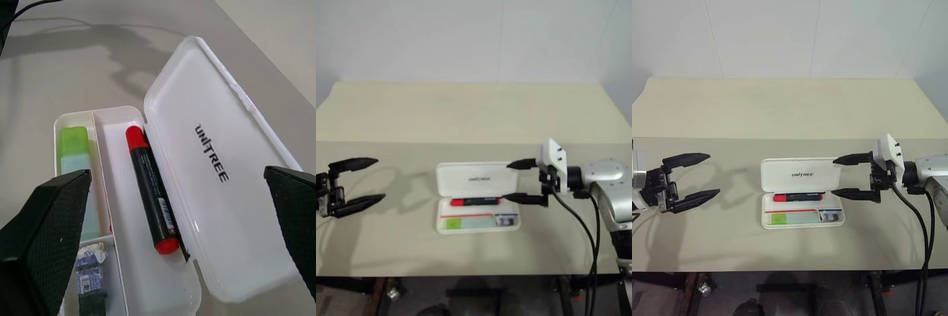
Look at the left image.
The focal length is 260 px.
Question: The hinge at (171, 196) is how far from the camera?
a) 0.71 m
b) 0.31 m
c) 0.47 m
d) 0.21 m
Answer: d

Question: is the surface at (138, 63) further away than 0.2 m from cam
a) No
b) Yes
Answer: b

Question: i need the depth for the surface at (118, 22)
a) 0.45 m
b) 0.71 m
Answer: a

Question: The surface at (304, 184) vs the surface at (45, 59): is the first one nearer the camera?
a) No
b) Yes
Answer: b

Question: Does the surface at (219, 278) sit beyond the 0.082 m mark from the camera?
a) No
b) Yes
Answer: b

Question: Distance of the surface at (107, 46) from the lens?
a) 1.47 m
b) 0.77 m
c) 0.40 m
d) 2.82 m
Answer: c

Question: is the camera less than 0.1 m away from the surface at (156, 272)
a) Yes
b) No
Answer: b

